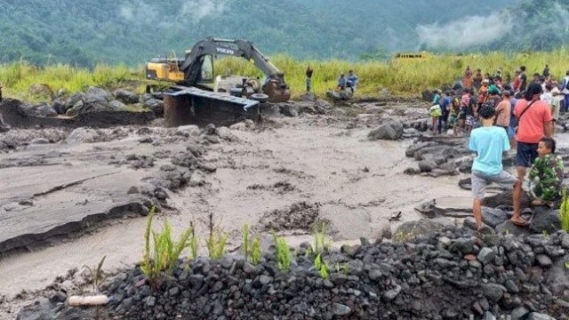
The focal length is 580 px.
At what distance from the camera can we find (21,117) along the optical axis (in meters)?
14.8

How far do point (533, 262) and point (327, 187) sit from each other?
4.56 meters

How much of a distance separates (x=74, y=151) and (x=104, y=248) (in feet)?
15.5

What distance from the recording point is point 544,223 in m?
5.77

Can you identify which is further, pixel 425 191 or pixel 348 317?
pixel 425 191

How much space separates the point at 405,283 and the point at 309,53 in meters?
52.4

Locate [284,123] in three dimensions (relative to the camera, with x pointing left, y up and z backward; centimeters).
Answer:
(-1, 96, -1515)

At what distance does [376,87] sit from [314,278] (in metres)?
18.3

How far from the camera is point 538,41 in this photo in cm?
4419

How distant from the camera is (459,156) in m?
10.2

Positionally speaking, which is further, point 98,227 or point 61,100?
point 61,100

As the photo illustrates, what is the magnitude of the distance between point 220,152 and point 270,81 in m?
6.37

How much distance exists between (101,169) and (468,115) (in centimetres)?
754

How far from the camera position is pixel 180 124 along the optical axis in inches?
579

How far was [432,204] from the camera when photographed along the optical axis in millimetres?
7316

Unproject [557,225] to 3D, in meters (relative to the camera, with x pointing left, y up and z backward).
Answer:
(-2.64, -0.63, -5.63)

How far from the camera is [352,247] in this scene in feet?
15.8

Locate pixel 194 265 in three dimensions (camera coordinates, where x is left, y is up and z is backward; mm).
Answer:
(699, -816, -4516)

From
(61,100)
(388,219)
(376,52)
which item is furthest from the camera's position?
(376,52)

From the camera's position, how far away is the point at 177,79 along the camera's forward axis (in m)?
18.4

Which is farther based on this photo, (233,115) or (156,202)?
(233,115)

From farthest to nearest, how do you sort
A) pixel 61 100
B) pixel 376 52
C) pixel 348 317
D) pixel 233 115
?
pixel 376 52 > pixel 61 100 > pixel 233 115 > pixel 348 317

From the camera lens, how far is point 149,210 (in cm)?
733
